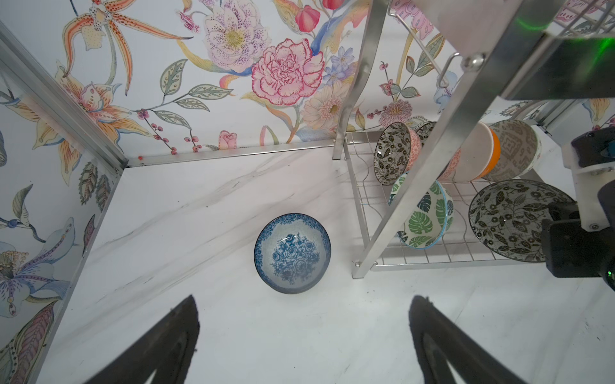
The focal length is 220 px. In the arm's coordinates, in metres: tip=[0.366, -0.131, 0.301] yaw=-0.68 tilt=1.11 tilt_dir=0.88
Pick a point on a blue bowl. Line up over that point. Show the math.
Blue bowl: at (293, 244)
Where the gripper would land: (302, 344)
Offset right in the picture ≈ -0.016 m
Offset up in the picture ≈ 0.134 m
Picture right, in the arm's axes = (cos(yaw), sin(yaw)) = (cos(-0.68), sin(-0.68)) = (0.778, -0.629)
Picture up, in the arm's axes = (-sin(yaw), cos(yaw)) = (0.629, 0.778)
Move = offset right × picture right + offset up × picture up = -0.016 × (0.778, -0.629) + 0.134 × (0.629, 0.778) = (0.072, 0.114) m
New position = tip + move = (0.366, -0.131) + (0.072, 0.114) = (0.438, -0.017) m
Distance to move = √(0.072² + 0.114²) = 0.135 m
Already lined up (within 0.02 m)? 0.135 ≥ 0.02, so no
